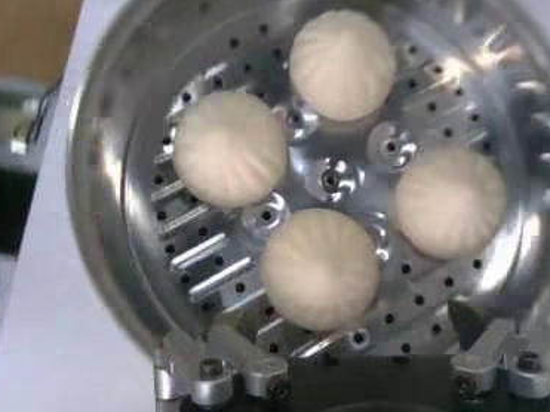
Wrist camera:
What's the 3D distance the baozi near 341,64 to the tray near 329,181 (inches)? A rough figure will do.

It comes to 3 in.

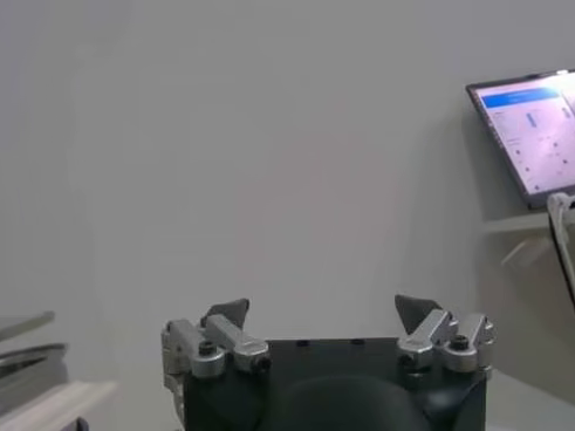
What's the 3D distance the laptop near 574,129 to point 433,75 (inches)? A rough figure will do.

It comes to 10 in.

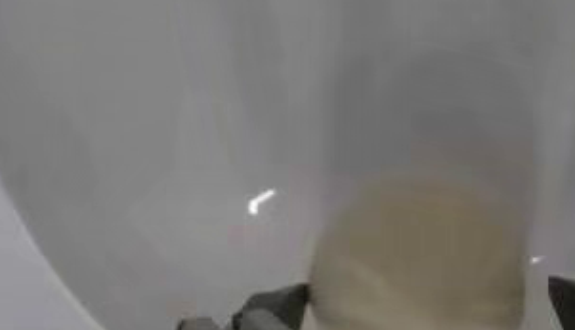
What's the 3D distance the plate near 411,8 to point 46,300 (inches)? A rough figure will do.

It comes to 7 in.

